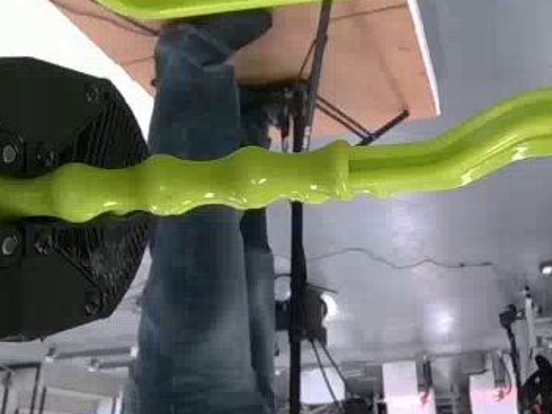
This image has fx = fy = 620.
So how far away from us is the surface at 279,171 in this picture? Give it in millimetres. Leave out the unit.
171
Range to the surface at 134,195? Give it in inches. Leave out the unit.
6.8
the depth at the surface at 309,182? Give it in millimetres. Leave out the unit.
170
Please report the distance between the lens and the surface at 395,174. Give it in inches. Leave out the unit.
6.5
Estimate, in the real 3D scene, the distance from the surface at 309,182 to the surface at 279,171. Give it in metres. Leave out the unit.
0.009
